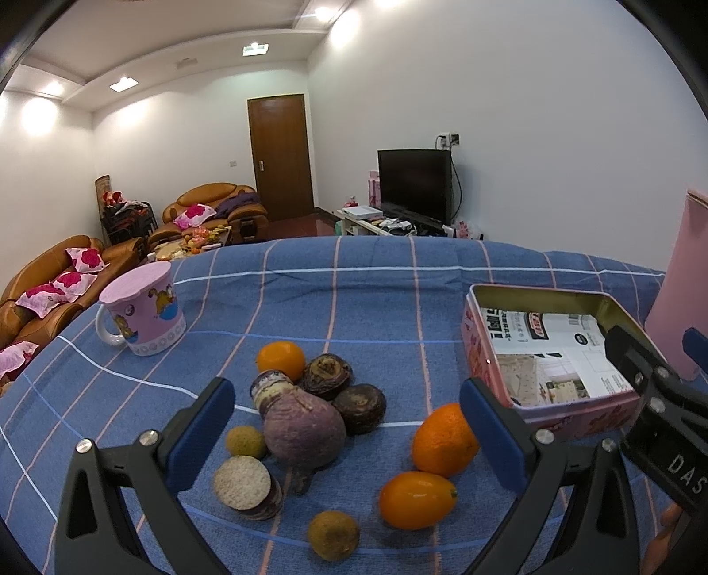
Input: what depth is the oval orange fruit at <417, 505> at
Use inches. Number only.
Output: 3.8
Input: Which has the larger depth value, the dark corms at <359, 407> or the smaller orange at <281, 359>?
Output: smaller orange
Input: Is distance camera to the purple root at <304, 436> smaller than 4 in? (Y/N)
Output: N.
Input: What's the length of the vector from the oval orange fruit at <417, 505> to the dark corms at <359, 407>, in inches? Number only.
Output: 3.0
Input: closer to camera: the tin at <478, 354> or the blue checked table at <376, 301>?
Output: tin
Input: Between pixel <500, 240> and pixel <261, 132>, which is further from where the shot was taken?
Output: pixel <261, 132>
